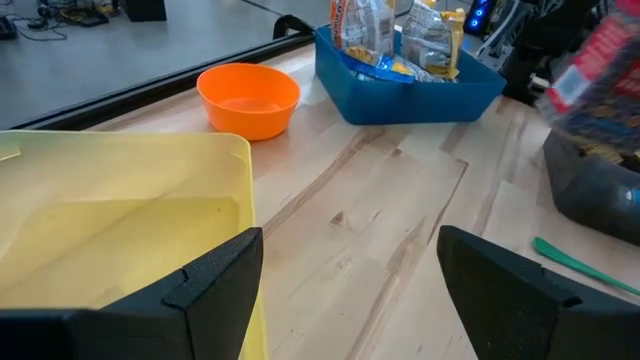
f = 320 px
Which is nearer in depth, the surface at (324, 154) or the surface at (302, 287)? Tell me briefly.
The surface at (302, 287), I think.
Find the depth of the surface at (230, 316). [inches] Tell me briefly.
3.1 in, roughly.
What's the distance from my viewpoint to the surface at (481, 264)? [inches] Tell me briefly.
The depth is 3.2 in.
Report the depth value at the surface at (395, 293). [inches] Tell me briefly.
10.4 in or so.
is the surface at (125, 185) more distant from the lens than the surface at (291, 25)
no
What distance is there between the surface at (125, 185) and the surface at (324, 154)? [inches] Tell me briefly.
I get 8.1 in.
